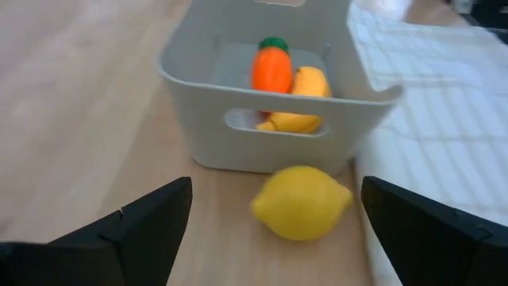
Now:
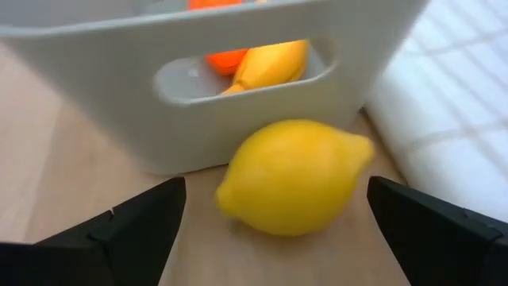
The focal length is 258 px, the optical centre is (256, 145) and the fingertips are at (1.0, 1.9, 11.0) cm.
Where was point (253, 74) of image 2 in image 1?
[281, 119]
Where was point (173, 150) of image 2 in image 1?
[219, 153]
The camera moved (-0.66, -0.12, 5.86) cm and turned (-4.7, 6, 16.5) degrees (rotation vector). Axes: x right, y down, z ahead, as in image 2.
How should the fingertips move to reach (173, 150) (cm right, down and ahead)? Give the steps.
In image 1: (219, 153)
Lens distortion: small
Without the rotation = (219, 153) rotated by (4.7, -6, -16.5) degrees = (192, 146)
Parallax in x = 192 − 173 = 19 px
Pixels from centre = 192 − 256 = -64 px
Depth = (focal length × move right − pixels from centre × move ahead) ÷ parallax = (258 × (-0.66) − (-64) × 5.86) ÷ 19 = (-170.28 − (-375.04)) ÷ 19 = 204.76 ÷ 19 = 10.8 cm
Right of the camera = (x − centre x) × depth ÷ focal length = (173 − 256) × 10.8 ÷ 258 = -3.5 cm
Down from the camera = (y − centre y) × depth ÷ focal length = (150 − 145) × 10.8 ÷ 258 = 0.2 cm
From the fingertips = (right, down, depth) − fingertips = (-3.5, 0.2, 10.8) − (1.0, 1.9, 11.0) = (-4.5, -1.7, -0.2) cm
Would the fingertips close on that exact spot? maybe
